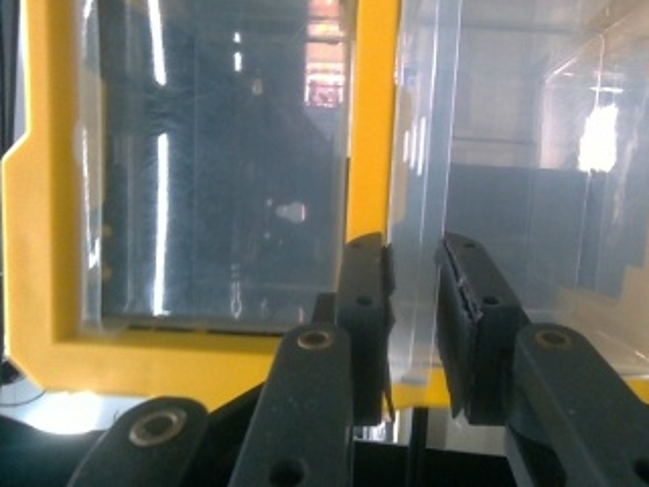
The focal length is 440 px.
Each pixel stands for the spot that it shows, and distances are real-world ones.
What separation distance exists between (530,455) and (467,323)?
2.3 centimetres

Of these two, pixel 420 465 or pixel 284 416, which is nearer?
pixel 284 416

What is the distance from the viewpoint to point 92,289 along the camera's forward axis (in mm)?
140

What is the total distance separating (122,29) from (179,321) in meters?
0.090

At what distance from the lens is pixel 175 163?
0.462 ft

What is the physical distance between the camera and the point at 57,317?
13.7 centimetres

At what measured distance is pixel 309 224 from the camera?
0.456ft

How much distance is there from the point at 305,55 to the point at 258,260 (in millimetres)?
65

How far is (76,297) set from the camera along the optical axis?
0.455ft

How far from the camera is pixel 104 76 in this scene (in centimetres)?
13.8

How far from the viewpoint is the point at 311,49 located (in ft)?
0.441

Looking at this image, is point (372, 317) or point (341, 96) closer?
point (372, 317)

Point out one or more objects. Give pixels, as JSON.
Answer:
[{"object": "drawer", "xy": [546, 203]}]

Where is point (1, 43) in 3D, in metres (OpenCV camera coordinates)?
(-1.125, -0.701, 1.657)

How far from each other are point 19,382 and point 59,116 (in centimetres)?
197.3

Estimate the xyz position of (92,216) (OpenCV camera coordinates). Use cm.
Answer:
(-6.8, -0.8, 13.8)

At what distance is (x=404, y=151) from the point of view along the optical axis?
0.318 feet

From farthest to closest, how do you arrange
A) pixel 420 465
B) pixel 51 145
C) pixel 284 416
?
pixel 420 465 → pixel 51 145 → pixel 284 416
